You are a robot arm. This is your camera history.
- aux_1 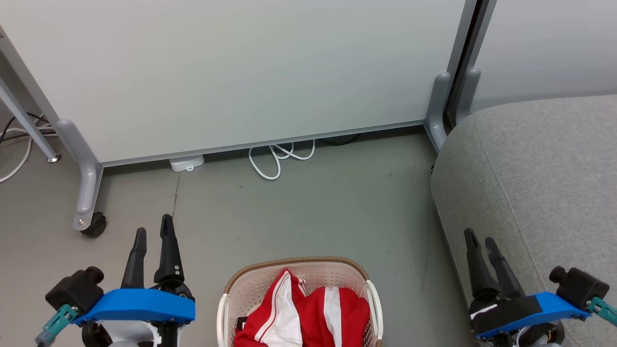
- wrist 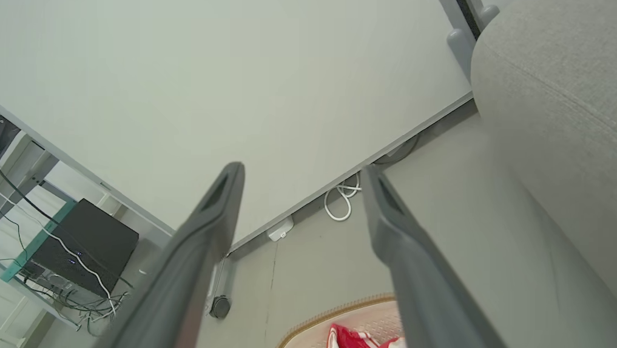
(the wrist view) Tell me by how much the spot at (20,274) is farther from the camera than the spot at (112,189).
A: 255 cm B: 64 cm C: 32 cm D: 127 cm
B

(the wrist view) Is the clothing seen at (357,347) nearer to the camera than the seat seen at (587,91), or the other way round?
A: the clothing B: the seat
B

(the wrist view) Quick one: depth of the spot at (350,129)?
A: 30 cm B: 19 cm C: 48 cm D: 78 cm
D

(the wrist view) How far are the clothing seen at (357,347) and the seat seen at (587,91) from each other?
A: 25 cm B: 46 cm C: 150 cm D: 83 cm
B

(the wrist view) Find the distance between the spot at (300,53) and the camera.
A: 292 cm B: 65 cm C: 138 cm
B

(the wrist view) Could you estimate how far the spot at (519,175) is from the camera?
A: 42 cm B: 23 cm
A

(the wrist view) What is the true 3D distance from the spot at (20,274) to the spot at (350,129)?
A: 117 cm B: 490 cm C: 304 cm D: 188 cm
D

